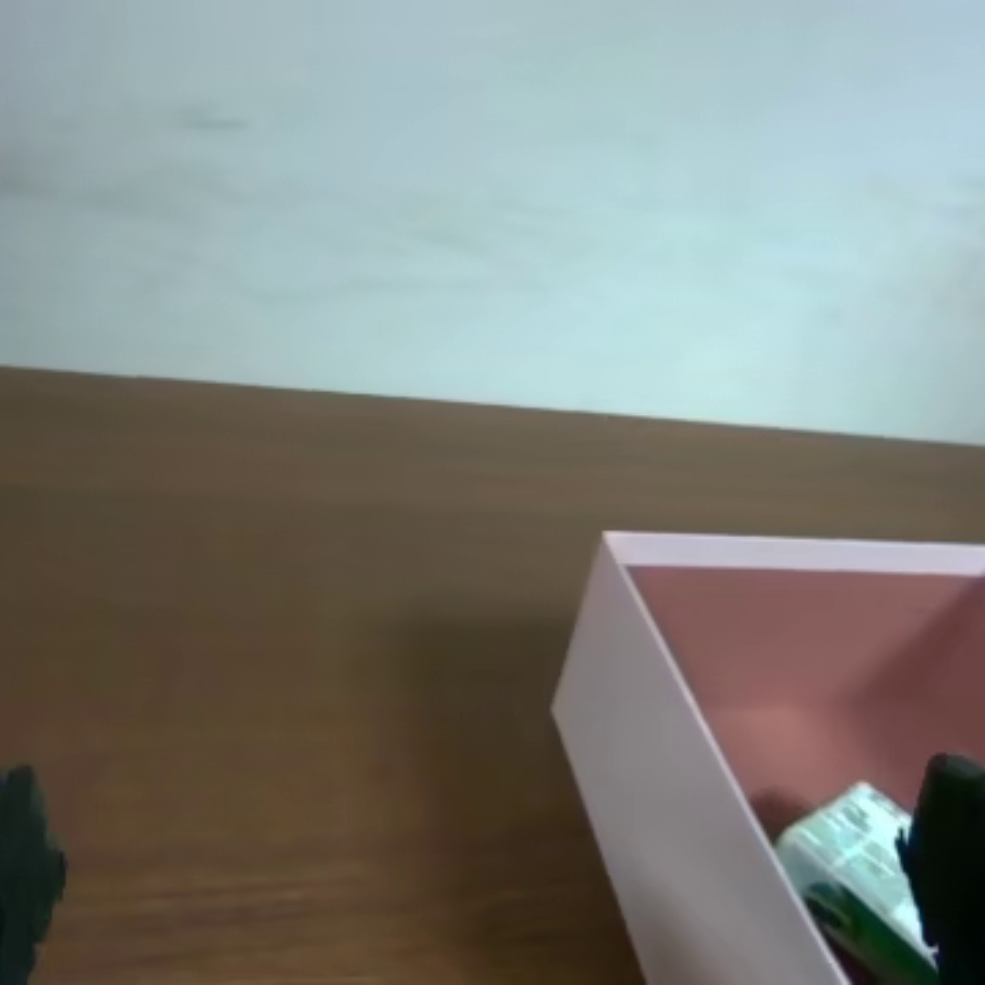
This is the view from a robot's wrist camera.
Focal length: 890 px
[request] Where does the box seen at x=789, y=666 sit, left or right, with respect to the gripper? Use a full sentence.
[reply] To grasp the box seen at x=789, y=666, the jaws have to slide right.
[request] Robot, how far forward along the tool axis is the box seen at x=789, y=666 from your fingertips? Use a full sentence.
[reply] Ignoring sideways offset, the box seen at x=789, y=666 is ahead of the fingertips along the approach axis by 9.8 inches.
